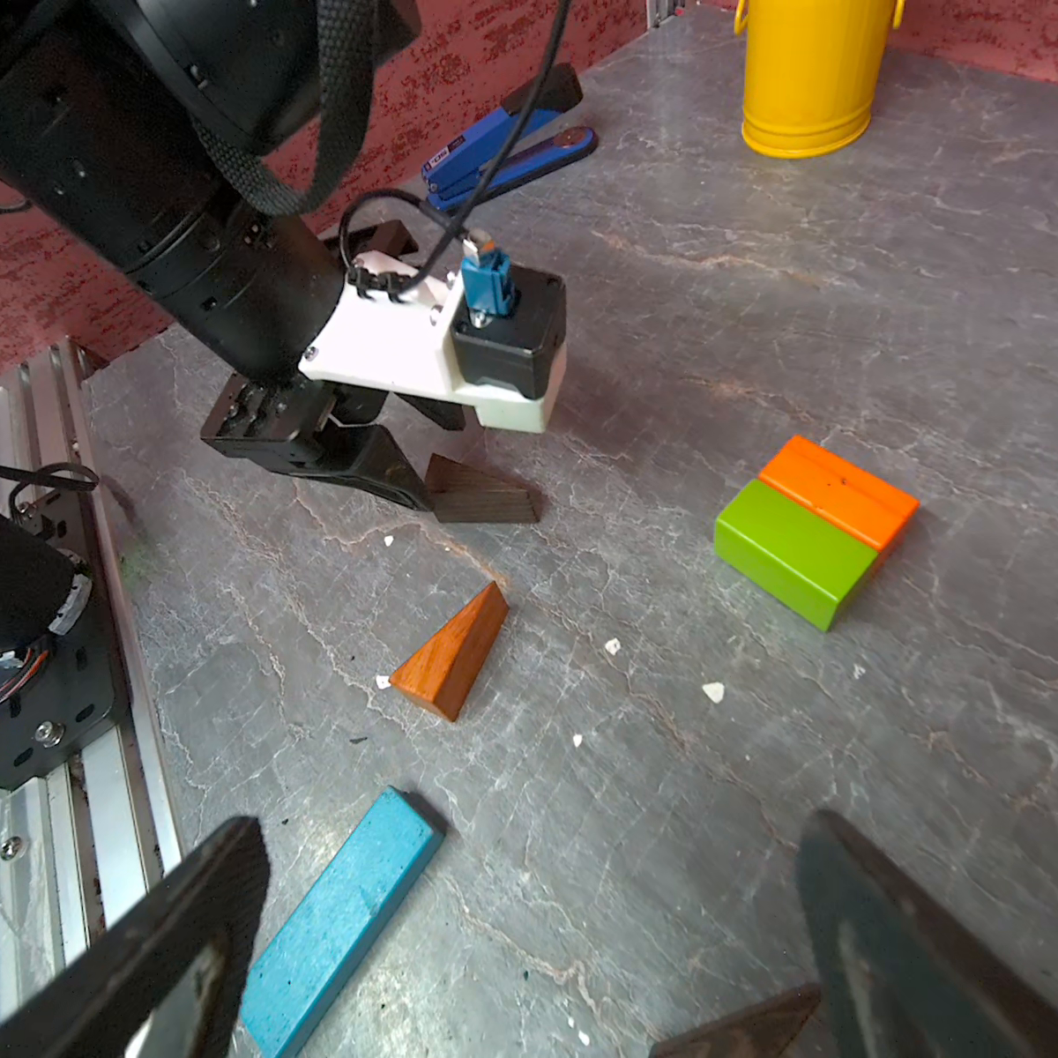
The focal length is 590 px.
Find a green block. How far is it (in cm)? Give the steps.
Position in the image: (782, 545)
Edge pixels: (763, 588), (813, 514)
Span in pixels = sqrt((813 - 763)^2 + (588 - 514)^2) = 89 px
Real span: about 3.8 cm
Distance from the camera = focal length * real span / span in pixels = 590 * 3.8 / 89 = 25.2 cm
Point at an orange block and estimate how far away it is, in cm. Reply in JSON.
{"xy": [870, 509], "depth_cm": 25.6}
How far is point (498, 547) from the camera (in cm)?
32.6
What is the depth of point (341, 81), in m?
0.15
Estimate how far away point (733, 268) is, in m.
0.40
